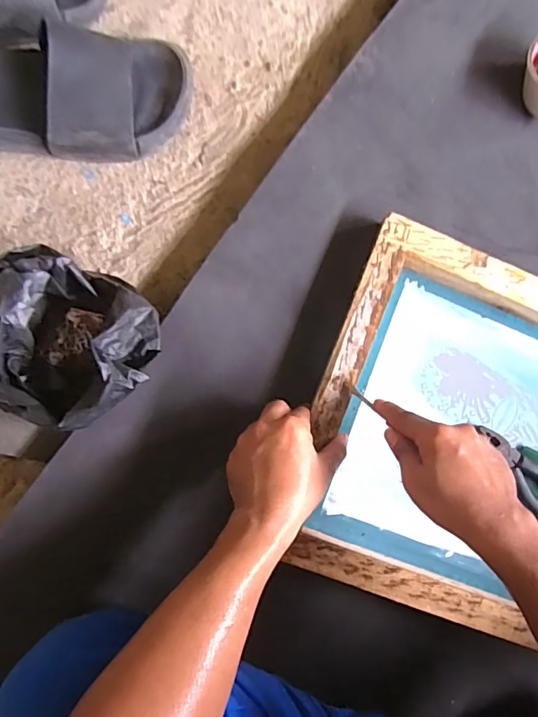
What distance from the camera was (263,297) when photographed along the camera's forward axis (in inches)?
21.20

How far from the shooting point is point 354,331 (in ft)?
1.663

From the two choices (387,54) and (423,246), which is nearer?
(423,246)

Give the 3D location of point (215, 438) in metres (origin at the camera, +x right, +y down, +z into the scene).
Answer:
(-0.053, 0.093, 0.537)

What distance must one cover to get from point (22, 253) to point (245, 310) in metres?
0.206

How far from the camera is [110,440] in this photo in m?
0.513

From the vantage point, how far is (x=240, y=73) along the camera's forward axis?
60.9 cm

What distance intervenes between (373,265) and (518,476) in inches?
11.06

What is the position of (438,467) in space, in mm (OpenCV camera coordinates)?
(142, 93, 380)

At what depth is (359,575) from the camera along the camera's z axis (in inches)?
18.28

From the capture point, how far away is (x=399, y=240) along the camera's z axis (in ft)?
1.700

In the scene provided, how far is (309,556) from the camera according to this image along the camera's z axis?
1.542ft

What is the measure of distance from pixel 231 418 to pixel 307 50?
16.56 inches

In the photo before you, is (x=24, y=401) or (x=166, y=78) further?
(x=166, y=78)

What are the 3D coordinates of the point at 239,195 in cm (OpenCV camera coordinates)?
(-2.6, -17.2, 59.6)

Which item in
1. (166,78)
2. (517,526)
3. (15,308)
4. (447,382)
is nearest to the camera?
(517,526)

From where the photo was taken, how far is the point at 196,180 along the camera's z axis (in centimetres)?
59.6

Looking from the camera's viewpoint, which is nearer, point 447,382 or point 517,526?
point 517,526

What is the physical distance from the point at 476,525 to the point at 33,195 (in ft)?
1.811

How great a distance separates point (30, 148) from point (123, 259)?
130mm

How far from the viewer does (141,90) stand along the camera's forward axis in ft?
1.909

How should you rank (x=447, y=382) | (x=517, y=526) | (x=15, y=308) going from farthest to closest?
(x=447, y=382), (x=15, y=308), (x=517, y=526)

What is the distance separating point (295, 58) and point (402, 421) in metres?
0.431
